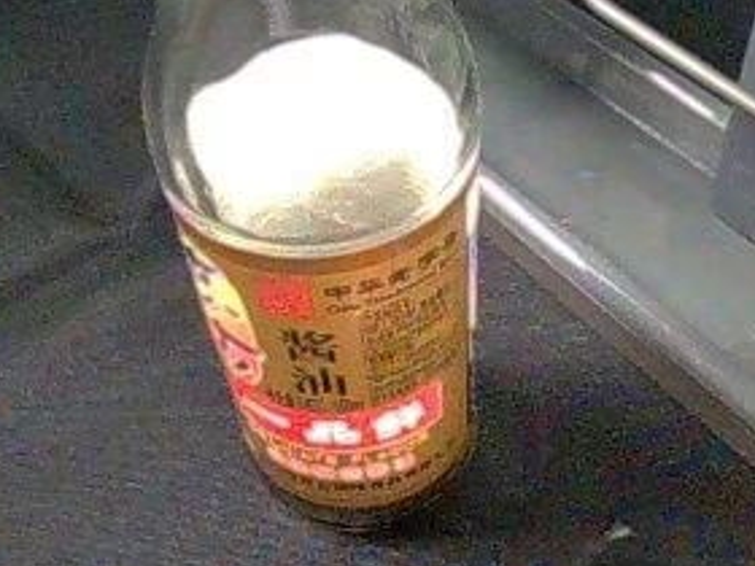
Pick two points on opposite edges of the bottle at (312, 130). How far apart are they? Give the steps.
Physical span ≈ 4.6 cm
Edge pixels: (148, 138), (479, 122)
Span in pixels = √((479 − 148)² + (138 − 122)²) = 331 px
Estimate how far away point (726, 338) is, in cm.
23.8
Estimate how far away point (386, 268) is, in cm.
15.3
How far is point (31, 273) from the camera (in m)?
0.262
